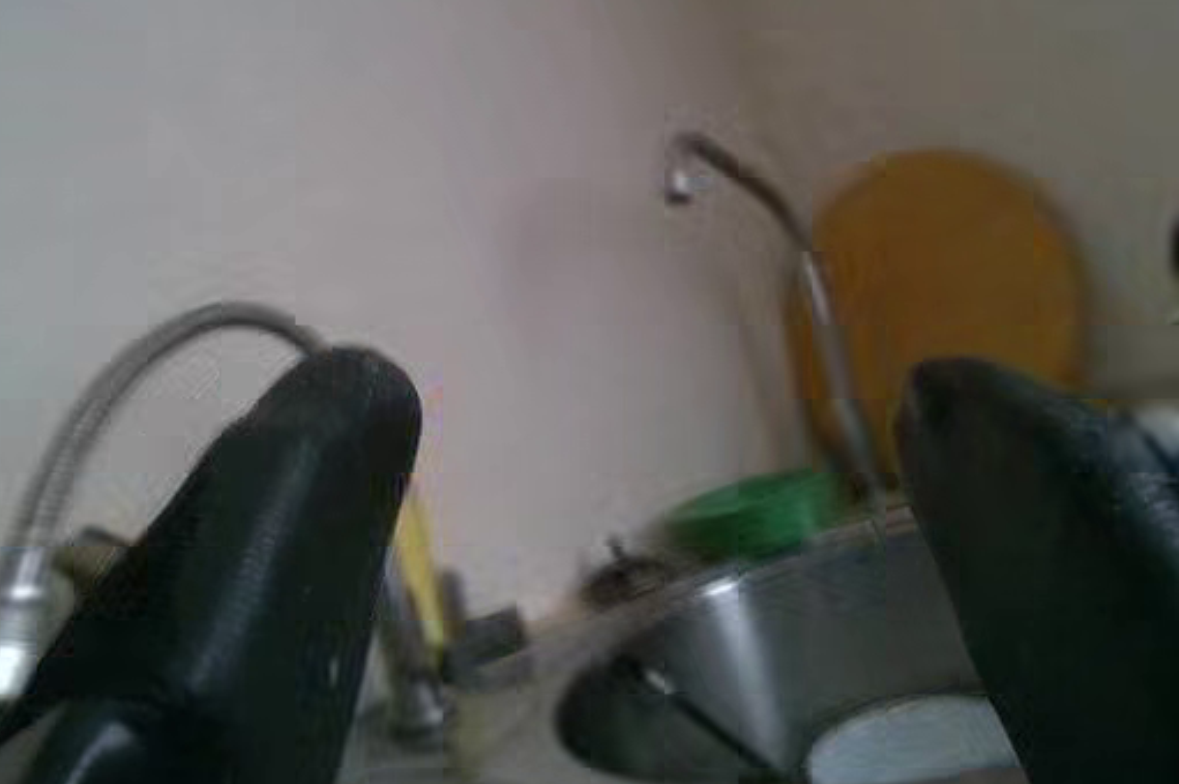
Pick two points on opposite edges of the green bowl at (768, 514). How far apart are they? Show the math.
Actual span ≈ 13.6 cm
Edges: (670, 539), (833, 498)
Span in pixels = √((833 - 670)² + (539 - 498)²) = 168 px
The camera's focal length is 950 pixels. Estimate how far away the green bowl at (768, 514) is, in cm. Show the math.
Depth = focal length · actual span / span in pixels = 950 · 13.6 / 168 = 76.9 cm
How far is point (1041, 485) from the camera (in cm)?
7.5
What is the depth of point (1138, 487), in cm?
6.9
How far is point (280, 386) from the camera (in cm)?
8.9
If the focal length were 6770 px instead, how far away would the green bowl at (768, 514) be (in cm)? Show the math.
Depth = focal length · actual span / span in pixels = 6770 · 13.6 / 168 = 548.0 cm
